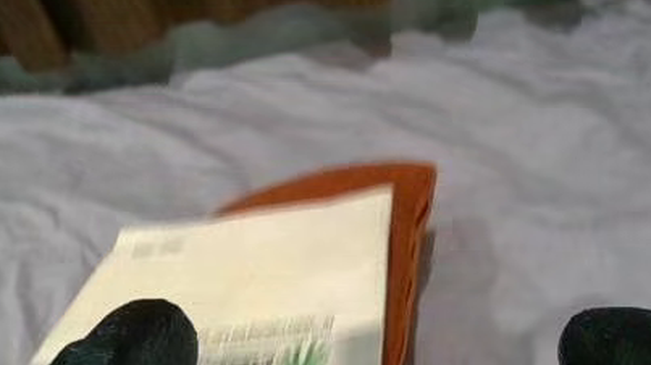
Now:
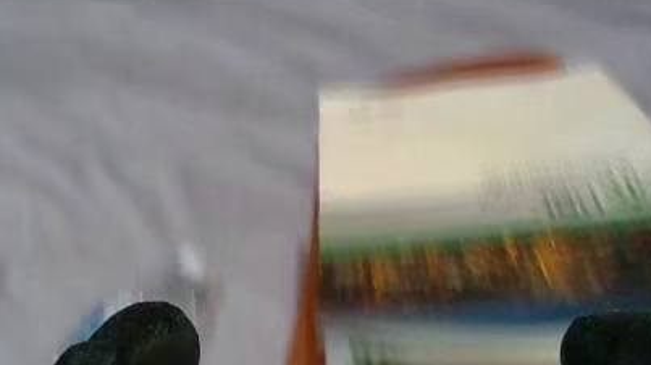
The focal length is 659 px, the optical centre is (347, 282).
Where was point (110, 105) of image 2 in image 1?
[50, 214]
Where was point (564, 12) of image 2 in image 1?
[506, 89]
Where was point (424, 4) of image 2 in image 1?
[369, 90]
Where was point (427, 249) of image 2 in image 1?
out of view
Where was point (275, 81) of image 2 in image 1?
[202, 182]
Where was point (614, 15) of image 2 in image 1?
[557, 89]
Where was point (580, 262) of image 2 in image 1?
out of view
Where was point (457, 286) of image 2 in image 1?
out of view
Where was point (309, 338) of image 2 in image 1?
out of view
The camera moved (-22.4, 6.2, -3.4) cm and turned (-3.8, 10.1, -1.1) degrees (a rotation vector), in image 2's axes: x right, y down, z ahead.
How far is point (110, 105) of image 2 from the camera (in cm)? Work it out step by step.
In image 1: (50, 214)
Lens distortion: small
With the camera's turn undone = (50, 214) rotated by (3.8, -10.1, 1.1) degrees = (-106, 152)
Shift in x = -106 - 110 = -216 px
Pixels from centre = -106 - 347 = -453 px
Depth = (focal length * move right - pixels from centre * move ahead) / shift = (659 * (-22.4) - (-453) * (-3.4)) / (-216) = (-14761.6 - 1540.2) / (-216) = -16301.8 / (-216) = 75.5 cm
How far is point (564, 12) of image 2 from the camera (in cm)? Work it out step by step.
In image 1: (506, 89)
Lens distortion: small
With the camera's turn undone = (506, 89) rotated by (3.8, -10.1, 1.1) degrees = (393, 48)
Shift in x = 393 - 564 = -171 px
Pixels from centre = 393 - 347 = 46 px
Depth = (focal length * move right - pixels from centre * move ahead) / shift = (659 * (-22.4) - 46 * (-3.4)) / (-171) = (-14761.6 - (-156.4)) / (-171) = -14605.2 / (-171) = 85.4 cm
